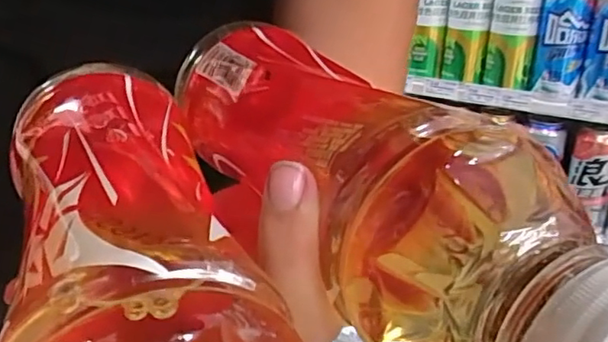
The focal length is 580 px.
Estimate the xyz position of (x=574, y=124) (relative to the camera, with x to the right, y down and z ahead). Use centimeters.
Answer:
(39.1, -6.8, 84.2)

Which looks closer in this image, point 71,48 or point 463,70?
point 71,48

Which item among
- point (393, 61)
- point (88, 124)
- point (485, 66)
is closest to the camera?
point (88, 124)

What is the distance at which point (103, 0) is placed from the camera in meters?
0.432

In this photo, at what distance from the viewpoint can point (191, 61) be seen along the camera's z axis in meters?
0.261

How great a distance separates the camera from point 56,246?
0.450ft

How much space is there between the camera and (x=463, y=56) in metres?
0.869

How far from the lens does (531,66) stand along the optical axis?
838 millimetres

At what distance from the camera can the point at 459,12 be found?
86.0 cm

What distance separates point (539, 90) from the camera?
838 millimetres

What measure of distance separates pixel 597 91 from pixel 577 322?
783mm

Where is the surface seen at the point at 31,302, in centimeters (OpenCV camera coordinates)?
(-6.0, 2.9, 12.8)

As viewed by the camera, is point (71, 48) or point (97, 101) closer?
point (97, 101)

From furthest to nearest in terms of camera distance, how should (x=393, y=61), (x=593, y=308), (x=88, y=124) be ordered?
(x=393, y=61), (x=88, y=124), (x=593, y=308)

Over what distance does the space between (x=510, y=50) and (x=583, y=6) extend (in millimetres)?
111

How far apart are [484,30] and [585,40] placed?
136mm

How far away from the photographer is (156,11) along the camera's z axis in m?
0.428

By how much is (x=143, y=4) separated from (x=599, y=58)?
0.631 meters

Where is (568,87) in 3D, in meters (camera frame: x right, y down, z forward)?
(0.372, -0.118, 0.816)

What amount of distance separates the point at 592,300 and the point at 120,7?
0.404m

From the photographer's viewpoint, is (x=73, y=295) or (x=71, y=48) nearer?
(x=73, y=295)

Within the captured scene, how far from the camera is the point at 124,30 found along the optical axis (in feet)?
1.416

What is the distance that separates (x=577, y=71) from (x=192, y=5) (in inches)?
23.73
